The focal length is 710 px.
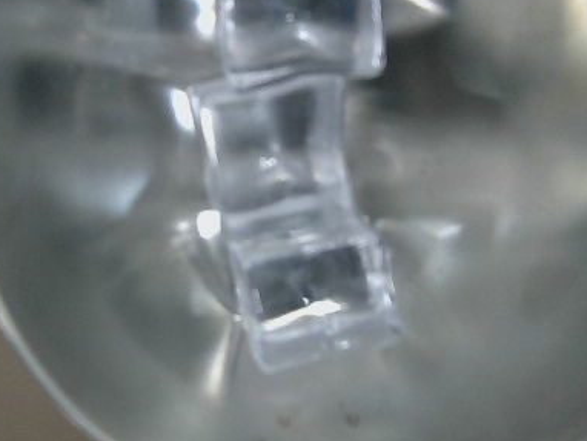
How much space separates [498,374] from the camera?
15.4 cm

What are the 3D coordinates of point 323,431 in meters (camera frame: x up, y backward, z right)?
(-0.038, -0.128, 0.005)

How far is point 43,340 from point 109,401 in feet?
0.08

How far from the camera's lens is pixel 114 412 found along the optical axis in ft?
0.42

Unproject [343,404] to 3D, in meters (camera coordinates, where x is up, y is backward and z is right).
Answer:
(-0.036, -0.137, 0.010)

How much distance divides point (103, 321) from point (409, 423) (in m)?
0.07

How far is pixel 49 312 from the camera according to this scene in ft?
0.50

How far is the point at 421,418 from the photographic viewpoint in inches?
5.33

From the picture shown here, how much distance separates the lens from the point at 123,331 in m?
0.15

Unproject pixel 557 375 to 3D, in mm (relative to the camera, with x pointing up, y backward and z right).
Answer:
(-33, -155, 56)

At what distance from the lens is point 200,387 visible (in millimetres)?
137

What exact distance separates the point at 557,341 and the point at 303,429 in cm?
7.0

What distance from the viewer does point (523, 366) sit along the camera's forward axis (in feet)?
0.52

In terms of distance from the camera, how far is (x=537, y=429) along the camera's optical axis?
0.445ft

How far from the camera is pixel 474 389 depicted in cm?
14.8
